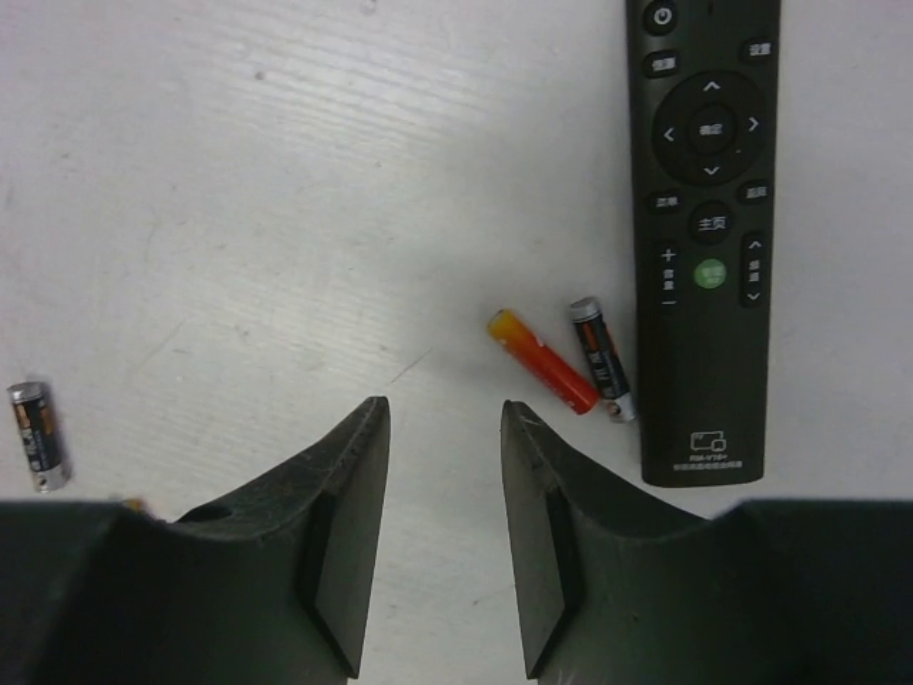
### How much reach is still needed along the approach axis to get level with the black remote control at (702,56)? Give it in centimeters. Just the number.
6.9

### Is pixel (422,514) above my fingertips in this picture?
No

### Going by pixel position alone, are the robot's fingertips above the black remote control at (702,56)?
No

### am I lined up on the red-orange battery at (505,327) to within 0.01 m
No

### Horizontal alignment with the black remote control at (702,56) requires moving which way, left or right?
right

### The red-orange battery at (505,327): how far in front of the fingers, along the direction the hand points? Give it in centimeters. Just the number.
3.6

